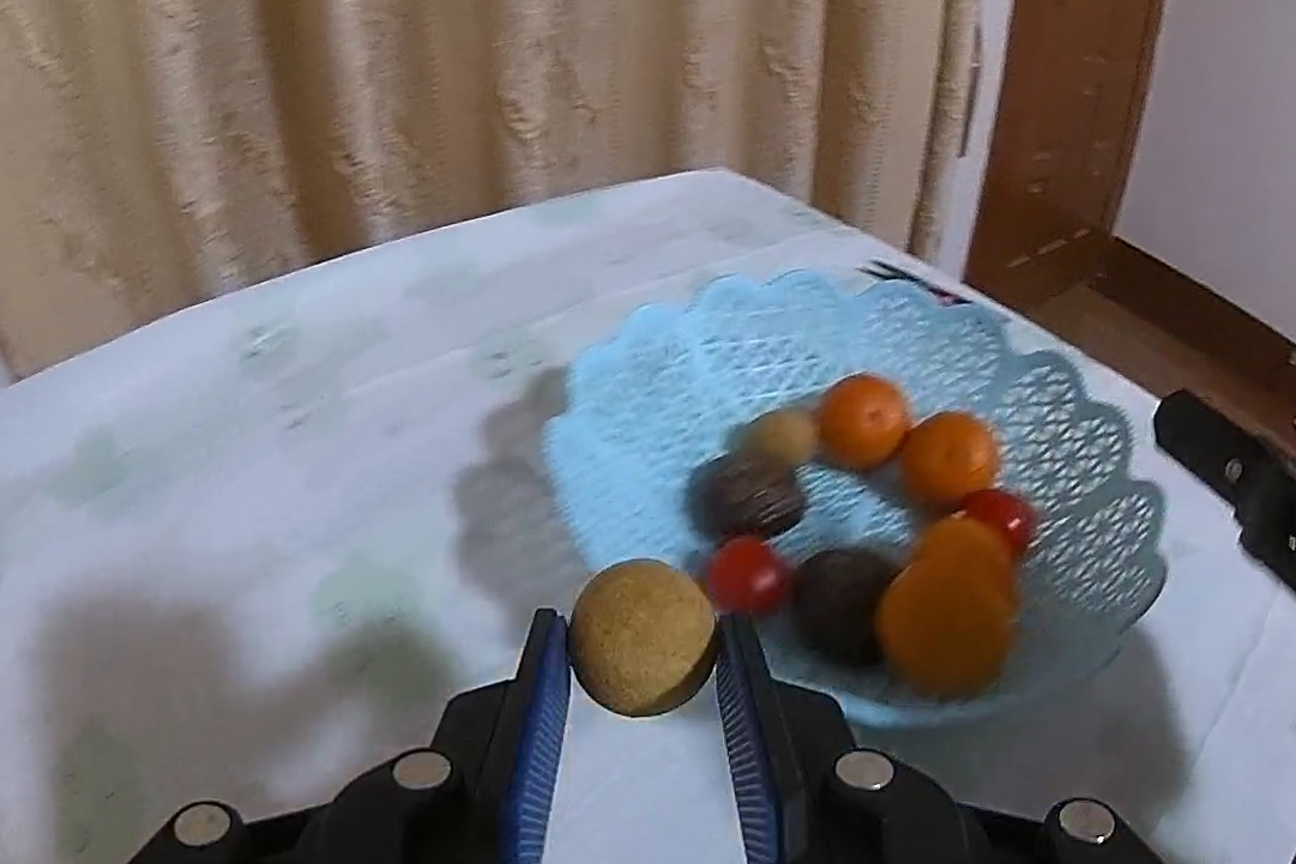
Let me know whether the round tan-brown fruit exceeds 0.5 in in width. -> yes
How far away does the light-blue lattice fruit basket sit from the point where this was shot (inches)? Tell me briefly. -> In camera coordinates, the light-blue lattice fruit basket has a depth of 10.0 in.
